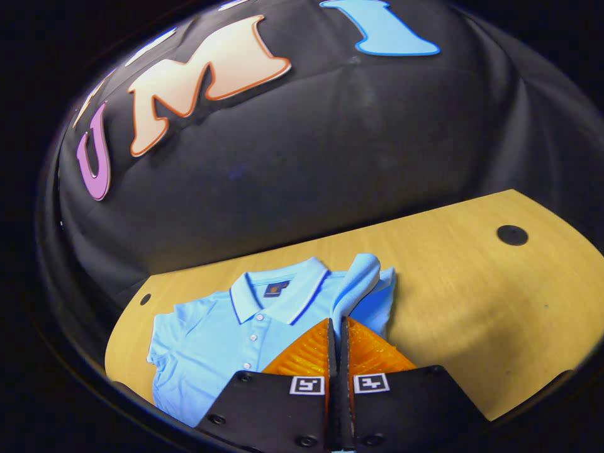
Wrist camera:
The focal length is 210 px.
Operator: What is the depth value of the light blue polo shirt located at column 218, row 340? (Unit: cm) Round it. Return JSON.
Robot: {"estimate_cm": 22}
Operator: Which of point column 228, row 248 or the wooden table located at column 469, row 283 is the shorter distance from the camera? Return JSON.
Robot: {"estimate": "wooden table located at column 469, row 283"}
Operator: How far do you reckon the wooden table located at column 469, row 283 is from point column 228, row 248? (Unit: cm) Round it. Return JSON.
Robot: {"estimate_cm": 43}
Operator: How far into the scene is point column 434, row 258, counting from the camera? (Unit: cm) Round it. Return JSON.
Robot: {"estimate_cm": 22}
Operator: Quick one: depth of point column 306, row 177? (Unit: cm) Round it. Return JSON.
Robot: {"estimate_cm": 32}
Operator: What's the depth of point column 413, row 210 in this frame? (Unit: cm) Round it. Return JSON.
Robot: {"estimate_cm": 34}
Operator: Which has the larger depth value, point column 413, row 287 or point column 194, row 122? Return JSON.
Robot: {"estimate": "point column 194, row 122"}
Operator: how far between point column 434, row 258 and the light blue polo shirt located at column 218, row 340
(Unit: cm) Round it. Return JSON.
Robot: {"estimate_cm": 33}
